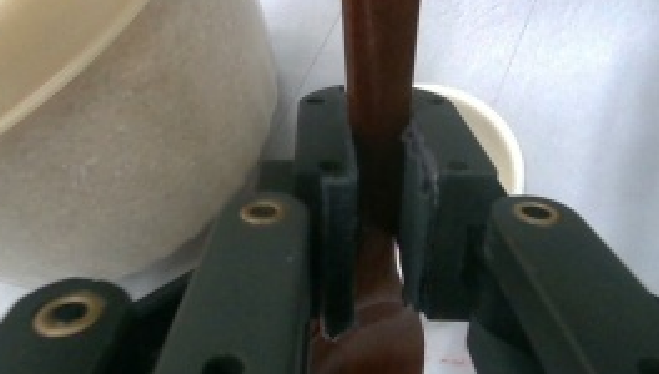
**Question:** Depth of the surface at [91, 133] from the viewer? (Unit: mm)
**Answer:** I'd say 151 mm.

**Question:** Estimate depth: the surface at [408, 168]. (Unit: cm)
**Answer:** That's 10.1 cm.

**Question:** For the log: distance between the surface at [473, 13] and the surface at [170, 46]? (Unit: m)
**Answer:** Close to 0.167 m.

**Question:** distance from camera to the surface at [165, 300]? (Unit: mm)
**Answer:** Maybe 77 mm.

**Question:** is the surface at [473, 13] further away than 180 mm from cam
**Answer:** Yes

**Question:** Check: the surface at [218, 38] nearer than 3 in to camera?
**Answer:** No

